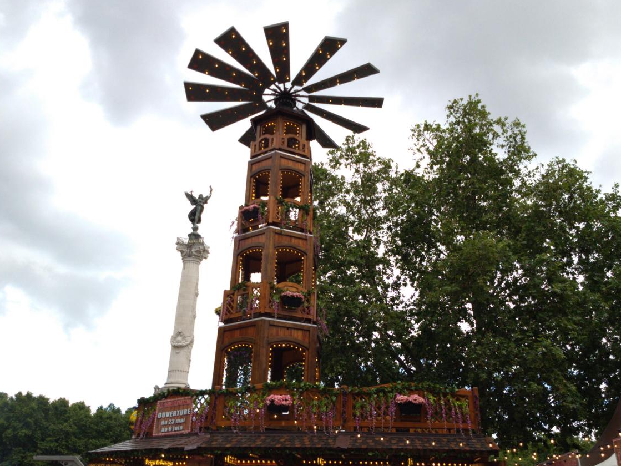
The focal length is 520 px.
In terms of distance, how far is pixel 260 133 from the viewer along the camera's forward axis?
78.6ft

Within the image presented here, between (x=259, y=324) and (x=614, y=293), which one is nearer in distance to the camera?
(x=259, y=324)

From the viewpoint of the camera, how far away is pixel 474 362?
2320cm

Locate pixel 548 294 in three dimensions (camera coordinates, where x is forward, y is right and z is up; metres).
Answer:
(24.40, 11.32, -2.91)

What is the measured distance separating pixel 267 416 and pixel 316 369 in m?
4.53

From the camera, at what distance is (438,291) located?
80.4ft

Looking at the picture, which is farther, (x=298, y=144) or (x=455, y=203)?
(x=455, y=203)

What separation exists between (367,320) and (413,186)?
29.3 feet

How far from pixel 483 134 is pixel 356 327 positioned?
12.9 m

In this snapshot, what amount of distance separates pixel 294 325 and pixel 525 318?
1254cm

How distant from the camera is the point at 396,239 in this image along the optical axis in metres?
30.1

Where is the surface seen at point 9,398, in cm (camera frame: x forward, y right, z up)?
(7929, -4492, -2476)

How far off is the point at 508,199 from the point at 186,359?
29.4 meters

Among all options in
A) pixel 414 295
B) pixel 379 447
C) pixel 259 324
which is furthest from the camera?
pixel 414 295

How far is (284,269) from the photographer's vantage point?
76.4ft

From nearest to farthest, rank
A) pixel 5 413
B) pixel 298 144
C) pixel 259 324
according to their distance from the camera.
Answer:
pixel 259 324 → pixel 298 144 → pixel 5 413

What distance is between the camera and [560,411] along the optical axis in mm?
23368

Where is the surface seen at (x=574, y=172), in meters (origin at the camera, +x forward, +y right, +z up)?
(27.51, 14.07, 3.24)

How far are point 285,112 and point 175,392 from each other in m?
12.9

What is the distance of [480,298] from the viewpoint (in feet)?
78.9

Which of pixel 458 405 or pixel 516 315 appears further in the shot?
pixel 516 315

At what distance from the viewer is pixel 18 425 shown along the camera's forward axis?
217ft

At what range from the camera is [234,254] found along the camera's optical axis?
21.2 meters
